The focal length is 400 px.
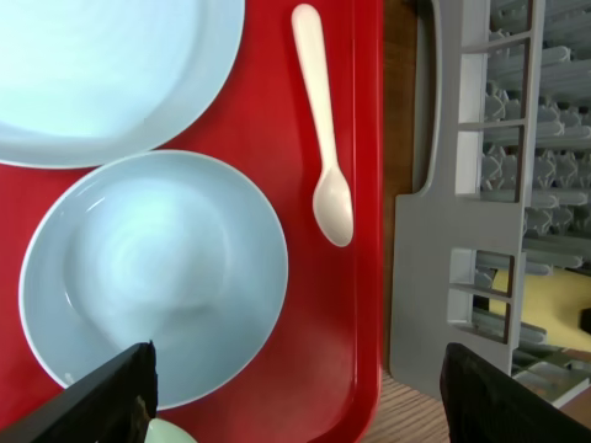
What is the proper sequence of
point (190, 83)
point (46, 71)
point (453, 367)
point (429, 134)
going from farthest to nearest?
point (429, 134), point (190, 83), point (46, 71), point (453, 367)

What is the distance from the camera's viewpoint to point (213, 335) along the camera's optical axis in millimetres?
218

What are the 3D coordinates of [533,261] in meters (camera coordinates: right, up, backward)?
(0.189, -0.032, -0.312)

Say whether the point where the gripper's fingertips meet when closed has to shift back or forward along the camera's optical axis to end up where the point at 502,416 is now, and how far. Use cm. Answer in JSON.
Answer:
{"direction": "back", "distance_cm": 2.8}

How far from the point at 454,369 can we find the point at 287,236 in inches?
7.35

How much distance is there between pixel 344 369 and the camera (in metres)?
0.31

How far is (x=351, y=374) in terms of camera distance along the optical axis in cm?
31.5

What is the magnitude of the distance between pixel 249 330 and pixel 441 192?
0.17 metres

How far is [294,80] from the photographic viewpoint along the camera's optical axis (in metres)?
0.26

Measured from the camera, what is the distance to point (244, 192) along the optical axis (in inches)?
8.06

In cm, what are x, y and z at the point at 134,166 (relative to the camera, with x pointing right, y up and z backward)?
(-7.5, 2.5, -18.7)

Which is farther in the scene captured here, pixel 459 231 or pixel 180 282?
pixel 459 231

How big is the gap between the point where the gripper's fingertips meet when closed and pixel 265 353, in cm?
18.3

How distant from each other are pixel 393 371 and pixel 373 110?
22.0cm

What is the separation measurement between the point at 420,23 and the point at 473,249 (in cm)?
18.4

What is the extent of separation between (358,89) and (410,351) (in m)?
0.21

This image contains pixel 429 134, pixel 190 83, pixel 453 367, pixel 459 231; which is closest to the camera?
pixel 453 367

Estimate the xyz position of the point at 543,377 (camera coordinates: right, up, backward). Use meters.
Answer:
(0.214, -0.134, -0.337)

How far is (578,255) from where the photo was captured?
331 millimetres

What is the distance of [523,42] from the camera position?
24.5 cm

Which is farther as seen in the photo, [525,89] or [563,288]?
[563,288]

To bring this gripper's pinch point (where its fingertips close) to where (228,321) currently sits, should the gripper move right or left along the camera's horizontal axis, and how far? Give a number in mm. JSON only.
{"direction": "left", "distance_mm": 38}

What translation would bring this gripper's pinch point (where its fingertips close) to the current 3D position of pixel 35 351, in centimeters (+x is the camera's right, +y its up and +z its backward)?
(-10.2, -1.6, -6.0)

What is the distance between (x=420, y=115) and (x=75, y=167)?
25.4cm

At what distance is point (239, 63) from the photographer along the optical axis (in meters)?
0.24

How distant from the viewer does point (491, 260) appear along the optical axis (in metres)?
0.28

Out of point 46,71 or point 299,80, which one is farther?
point 299,80
